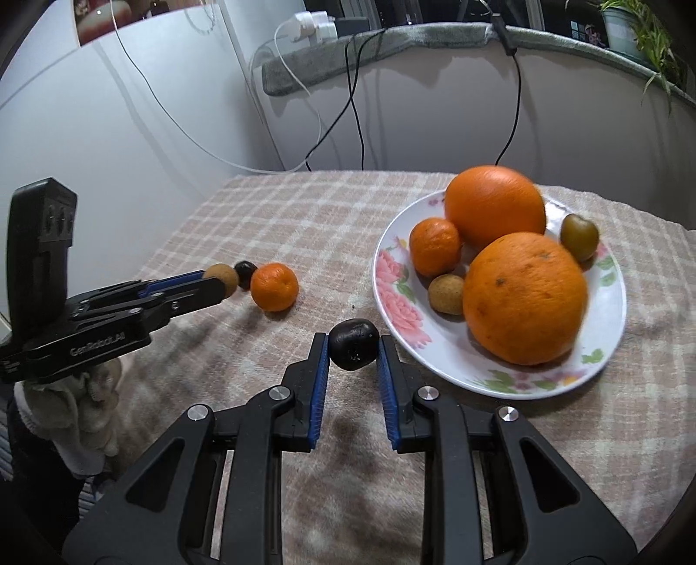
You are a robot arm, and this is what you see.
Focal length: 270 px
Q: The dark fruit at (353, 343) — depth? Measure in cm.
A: 11.2
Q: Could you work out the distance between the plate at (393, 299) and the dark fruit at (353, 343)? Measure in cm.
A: 5.0
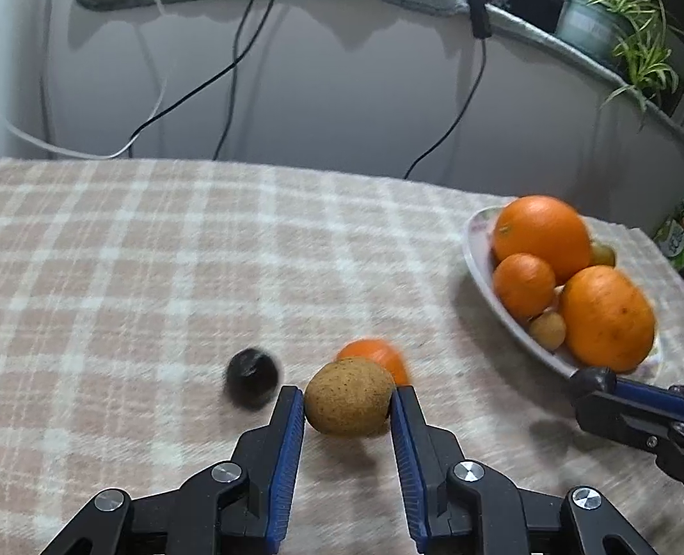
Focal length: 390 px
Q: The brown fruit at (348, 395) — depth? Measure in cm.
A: 11.2
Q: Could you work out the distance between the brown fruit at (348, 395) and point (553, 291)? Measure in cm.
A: 16.2
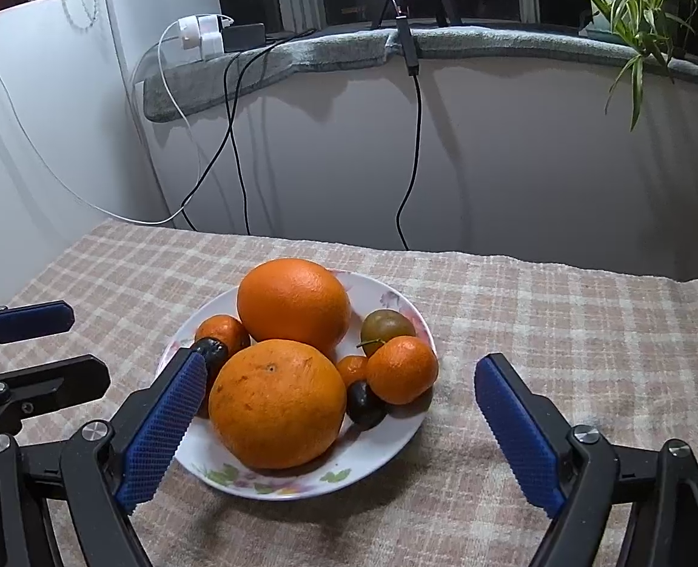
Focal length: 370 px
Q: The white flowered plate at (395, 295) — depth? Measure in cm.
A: 25.6
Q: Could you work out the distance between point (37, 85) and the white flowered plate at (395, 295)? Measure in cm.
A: 57.1
